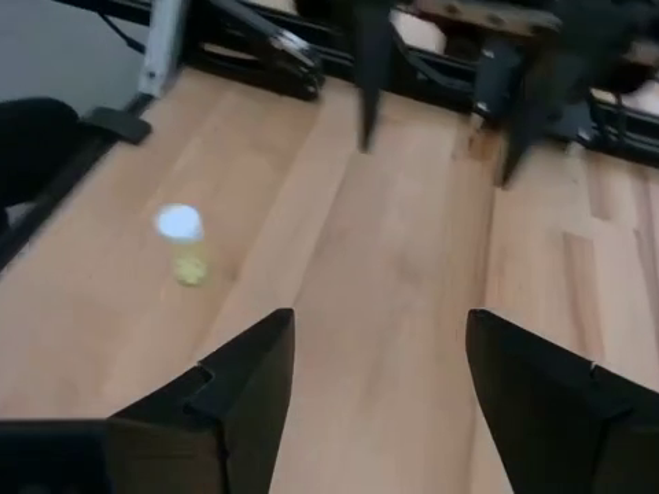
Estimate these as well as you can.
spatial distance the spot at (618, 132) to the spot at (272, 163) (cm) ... 37.1
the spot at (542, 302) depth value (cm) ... 34.9
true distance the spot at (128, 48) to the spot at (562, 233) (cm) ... 47.8
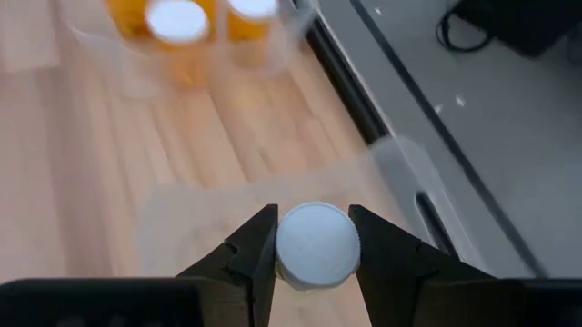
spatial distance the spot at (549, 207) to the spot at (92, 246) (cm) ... 165.9
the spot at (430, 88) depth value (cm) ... 143.0
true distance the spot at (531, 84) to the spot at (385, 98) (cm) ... 91.1
